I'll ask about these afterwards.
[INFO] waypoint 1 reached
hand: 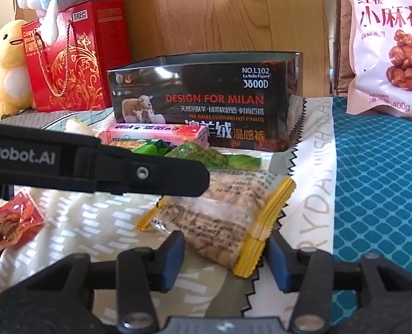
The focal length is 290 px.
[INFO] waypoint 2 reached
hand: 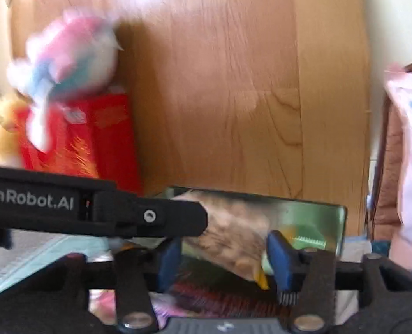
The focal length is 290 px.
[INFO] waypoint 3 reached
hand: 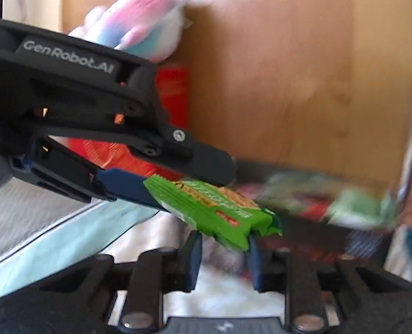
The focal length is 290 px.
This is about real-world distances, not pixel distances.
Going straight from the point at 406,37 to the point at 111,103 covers 15 inches.
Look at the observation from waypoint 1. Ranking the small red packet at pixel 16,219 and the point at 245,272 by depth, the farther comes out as the small red packet at pixel 16,219.
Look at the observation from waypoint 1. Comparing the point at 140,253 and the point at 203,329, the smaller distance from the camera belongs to the point at 203,329.
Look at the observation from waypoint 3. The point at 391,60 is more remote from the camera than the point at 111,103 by 8 inches.
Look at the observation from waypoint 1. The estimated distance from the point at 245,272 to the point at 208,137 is 7 inches.
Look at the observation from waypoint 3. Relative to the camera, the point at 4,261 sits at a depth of 10 inches.
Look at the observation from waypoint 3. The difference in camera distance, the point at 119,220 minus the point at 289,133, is -3 inches.
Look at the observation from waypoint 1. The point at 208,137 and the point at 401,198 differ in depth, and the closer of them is the point at 401,198.
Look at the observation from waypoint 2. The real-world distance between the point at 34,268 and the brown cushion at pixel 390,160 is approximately 18 inches.
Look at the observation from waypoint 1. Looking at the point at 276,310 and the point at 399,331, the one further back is the point at 276,310.
